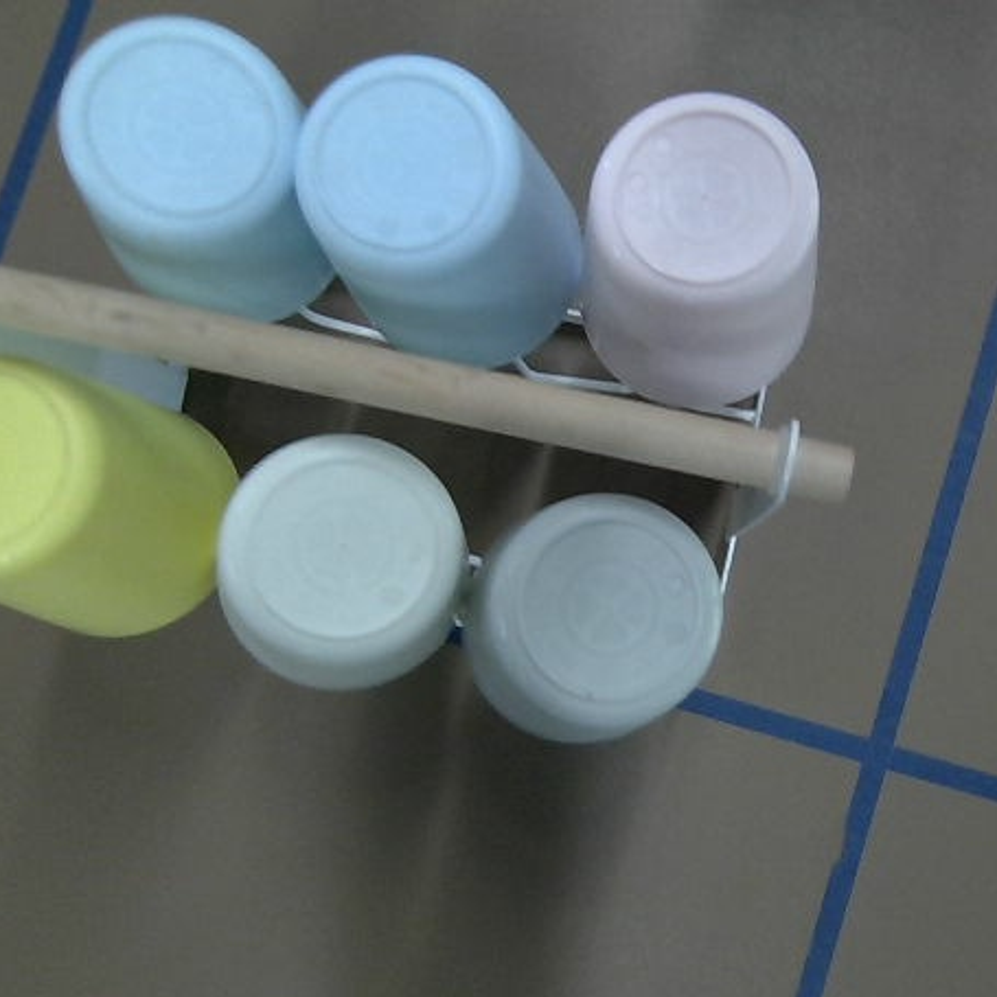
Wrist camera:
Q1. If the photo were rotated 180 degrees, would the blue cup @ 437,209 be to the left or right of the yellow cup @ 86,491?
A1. left

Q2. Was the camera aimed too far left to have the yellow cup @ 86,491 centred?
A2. no

